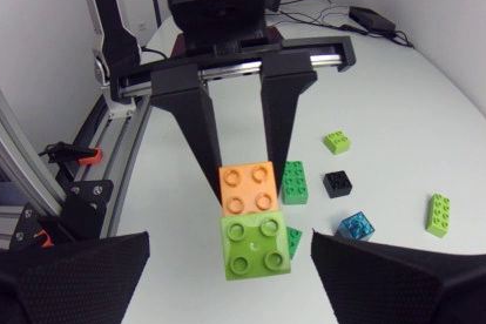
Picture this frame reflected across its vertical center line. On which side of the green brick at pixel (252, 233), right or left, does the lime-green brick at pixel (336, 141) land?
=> left
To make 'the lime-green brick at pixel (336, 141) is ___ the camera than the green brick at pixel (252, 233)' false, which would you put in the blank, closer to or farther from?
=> closer to
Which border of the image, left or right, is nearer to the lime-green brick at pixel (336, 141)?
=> right
